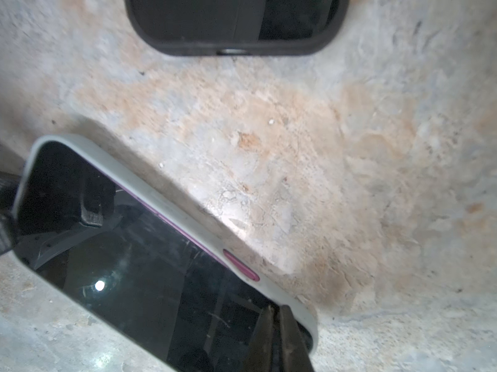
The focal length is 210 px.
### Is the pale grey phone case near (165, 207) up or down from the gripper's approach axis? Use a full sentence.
For pointing at the pale grey phone case near (165, 207), the required vertical shift in the gripper's own frame is up.

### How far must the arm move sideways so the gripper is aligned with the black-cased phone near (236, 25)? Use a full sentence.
The left/right gap between the gripper fingers and the black-cased phone near (236, 25) measures 1.0 centimeters left.

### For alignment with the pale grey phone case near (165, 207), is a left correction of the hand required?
Yes.

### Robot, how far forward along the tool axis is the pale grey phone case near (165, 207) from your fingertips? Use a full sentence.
Projected onto the approach axis, the distance from the fingertips to the pale grey phone case near (165, 207) comes to 1.8 centimeters.

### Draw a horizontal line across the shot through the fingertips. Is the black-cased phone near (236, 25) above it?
Yes.

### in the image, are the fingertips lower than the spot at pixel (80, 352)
No.

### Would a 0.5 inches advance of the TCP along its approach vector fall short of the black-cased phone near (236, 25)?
Yes.

